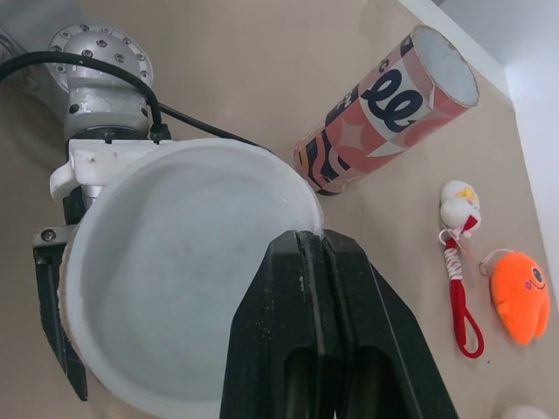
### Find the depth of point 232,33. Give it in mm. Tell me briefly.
Seen from the camera, point 232,33 lies at a depth of 344 millimeters.

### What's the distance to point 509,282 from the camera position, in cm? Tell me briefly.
Point 509,282 has a depth from the camera of 39.2 centimeters.

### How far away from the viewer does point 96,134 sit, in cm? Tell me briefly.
In camera coordinates, point 96,134 has a depth of 18.7 centimeters.

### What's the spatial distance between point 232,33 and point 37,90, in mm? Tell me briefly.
A straight line from point 232,33 to point 37,90 would be 203 millimeters long.

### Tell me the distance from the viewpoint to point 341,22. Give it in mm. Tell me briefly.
Relative to the camera, point 341,22 sits at a depth of 456 millimeters.

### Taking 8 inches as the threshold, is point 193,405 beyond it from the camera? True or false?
false

